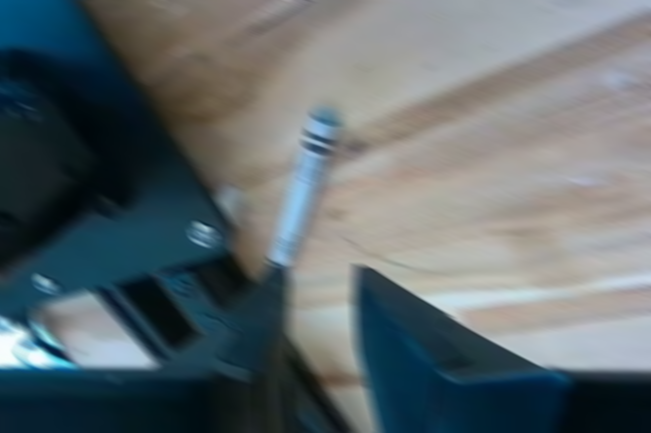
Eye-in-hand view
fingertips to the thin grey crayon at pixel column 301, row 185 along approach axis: 0.05 m.
